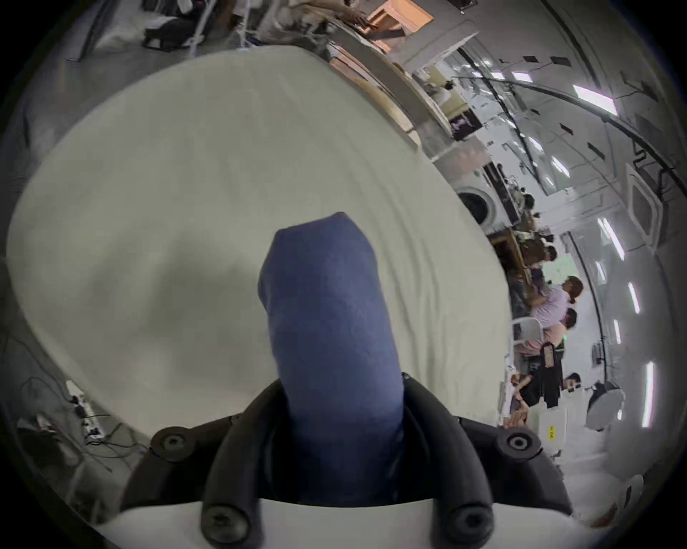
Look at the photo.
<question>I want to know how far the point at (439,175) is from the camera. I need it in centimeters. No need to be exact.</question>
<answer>approx. 85 centimetres</answer>
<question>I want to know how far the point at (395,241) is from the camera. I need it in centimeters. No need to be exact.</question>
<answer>approx. 40 centimetres</answer>
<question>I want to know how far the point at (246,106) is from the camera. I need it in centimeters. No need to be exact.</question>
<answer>approx. 25 centimetres</answer>
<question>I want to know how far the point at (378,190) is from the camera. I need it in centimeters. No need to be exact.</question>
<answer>approx. 42 centimetres</answer>
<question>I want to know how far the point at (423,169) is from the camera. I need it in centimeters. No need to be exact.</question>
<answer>approx. 70 centimetres</answer>
